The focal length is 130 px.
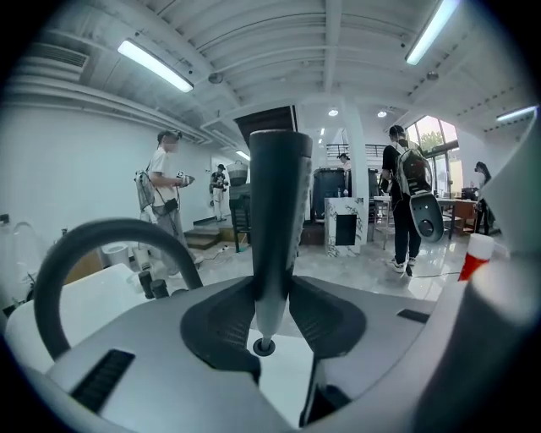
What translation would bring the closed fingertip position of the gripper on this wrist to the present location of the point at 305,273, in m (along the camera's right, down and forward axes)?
(0.470, 0.821, 1.569)

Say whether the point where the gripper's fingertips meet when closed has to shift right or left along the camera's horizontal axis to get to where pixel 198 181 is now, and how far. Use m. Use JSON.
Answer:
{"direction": "left", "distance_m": 2.637}

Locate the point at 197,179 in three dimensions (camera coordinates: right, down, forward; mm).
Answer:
(-2644, -1143, 4133)

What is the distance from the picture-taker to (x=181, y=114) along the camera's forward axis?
106.72 inches

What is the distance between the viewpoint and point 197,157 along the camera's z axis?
4.047 meters

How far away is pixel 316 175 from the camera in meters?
2.917

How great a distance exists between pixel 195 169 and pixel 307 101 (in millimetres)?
4053

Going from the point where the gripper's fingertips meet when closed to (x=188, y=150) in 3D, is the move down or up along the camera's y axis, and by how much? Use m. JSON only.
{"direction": "up", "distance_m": 2.128}

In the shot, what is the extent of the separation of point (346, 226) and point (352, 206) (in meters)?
0.337

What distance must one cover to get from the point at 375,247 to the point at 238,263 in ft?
8.858

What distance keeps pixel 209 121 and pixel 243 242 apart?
368.1 cm

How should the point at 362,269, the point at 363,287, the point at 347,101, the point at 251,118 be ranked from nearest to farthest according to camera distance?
the point at 363,287 → the point at 362,269 → the point at 347,101 → the point at 251,118

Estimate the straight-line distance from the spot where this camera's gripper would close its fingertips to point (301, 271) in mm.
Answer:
1849

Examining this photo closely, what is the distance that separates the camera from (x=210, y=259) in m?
2.238

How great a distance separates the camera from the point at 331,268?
1.734 m

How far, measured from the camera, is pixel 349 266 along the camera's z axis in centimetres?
170.4

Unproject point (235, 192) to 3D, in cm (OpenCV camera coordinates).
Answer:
(-93.8, -50.2, 323.0)

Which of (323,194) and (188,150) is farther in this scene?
(188,150)

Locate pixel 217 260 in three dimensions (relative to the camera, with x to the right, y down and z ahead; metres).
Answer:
(-1.011, 0.905, 2.217)

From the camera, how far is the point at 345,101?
221.7 centimetres

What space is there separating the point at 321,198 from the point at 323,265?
1.614m

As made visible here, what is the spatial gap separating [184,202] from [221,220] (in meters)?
1.447

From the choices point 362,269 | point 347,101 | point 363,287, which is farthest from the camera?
point 347,101

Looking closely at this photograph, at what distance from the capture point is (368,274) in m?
1.444

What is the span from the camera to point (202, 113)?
9.431ft

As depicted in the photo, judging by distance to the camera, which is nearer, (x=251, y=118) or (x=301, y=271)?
(x=301, y=271)

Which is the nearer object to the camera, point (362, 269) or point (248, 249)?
point (362, 269)
